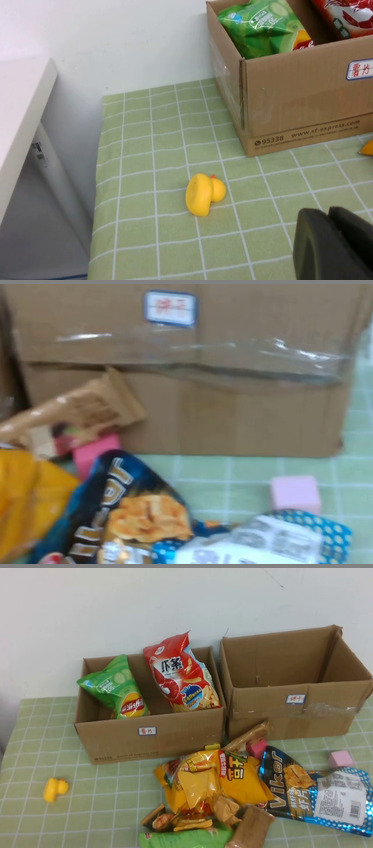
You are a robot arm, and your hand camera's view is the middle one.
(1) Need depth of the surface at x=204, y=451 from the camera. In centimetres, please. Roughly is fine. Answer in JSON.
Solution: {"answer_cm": 54}
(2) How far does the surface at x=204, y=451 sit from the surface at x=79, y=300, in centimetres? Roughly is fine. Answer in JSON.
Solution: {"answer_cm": 18}
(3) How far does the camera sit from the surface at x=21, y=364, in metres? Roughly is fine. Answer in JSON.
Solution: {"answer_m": 0.48}
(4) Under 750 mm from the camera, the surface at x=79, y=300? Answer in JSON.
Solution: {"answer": true}
